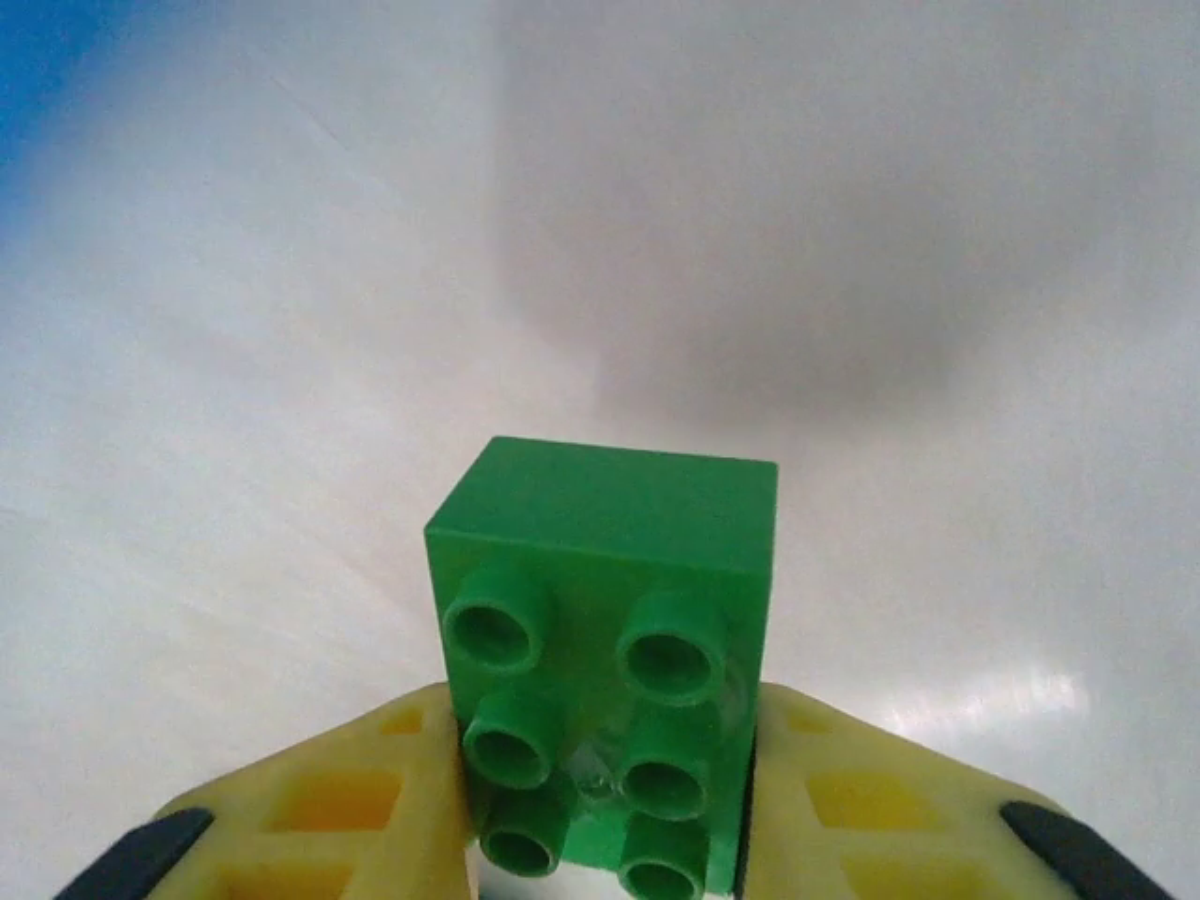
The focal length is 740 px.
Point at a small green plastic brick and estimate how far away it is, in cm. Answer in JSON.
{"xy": [602, 572], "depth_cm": 6.8}
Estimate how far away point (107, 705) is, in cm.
20.8
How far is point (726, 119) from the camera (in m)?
0.117
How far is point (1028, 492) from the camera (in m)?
0.118
